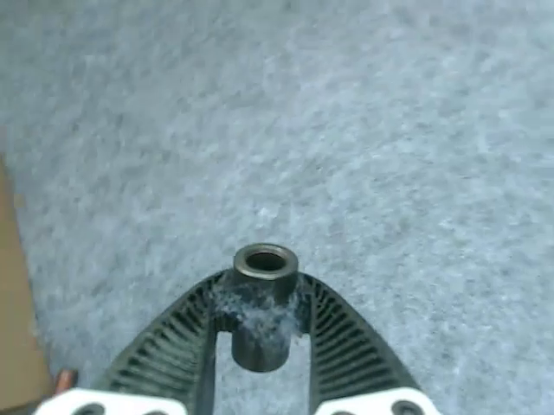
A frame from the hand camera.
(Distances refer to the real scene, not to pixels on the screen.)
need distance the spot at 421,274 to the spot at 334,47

around 0.123 m

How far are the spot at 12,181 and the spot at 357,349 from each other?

around 0.236 m

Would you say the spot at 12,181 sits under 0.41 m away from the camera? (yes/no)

yes

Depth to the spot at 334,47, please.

around 0.205 m

